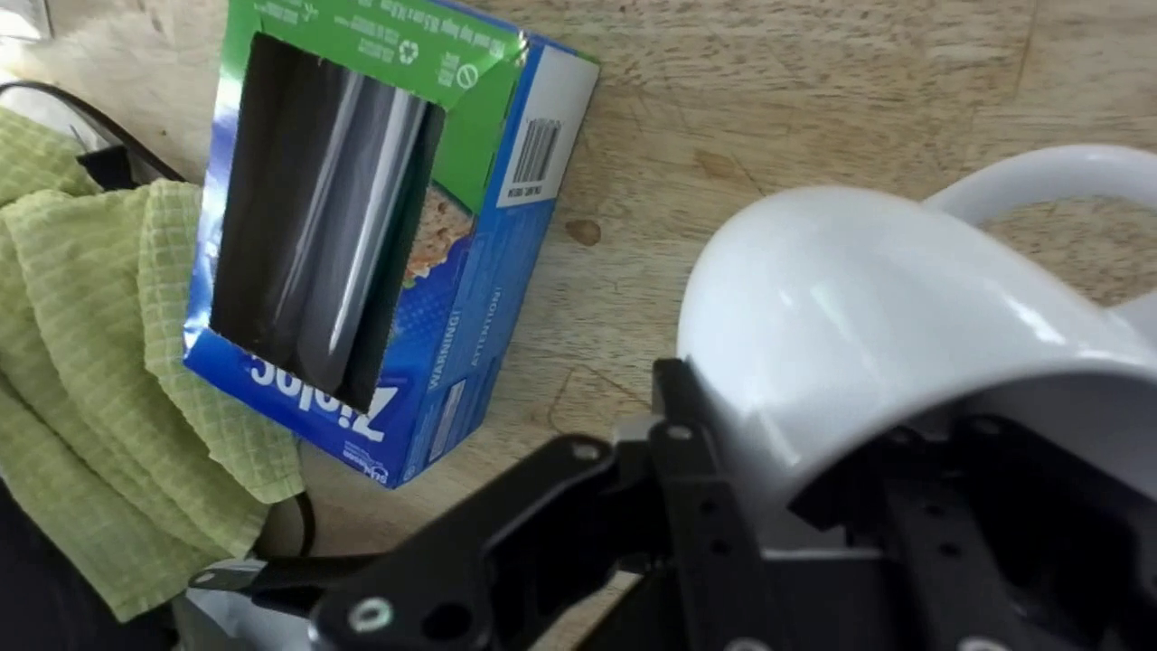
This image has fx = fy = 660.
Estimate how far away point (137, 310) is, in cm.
37.5
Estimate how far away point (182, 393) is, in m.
0.358
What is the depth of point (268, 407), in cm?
30.5
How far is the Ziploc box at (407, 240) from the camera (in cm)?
28.4
